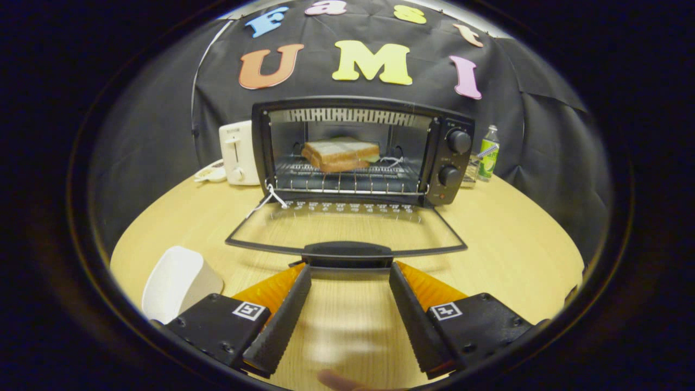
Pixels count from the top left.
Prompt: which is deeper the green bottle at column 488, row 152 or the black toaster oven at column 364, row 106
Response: green bottle

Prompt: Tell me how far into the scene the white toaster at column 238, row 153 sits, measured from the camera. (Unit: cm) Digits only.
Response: 28.4

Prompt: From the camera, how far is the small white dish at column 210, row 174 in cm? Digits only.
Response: 36.5

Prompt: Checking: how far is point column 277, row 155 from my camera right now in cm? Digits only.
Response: 24.6

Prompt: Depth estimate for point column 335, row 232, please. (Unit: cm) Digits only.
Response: 22.1

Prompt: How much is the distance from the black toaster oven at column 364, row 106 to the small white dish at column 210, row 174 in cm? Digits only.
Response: 43.6

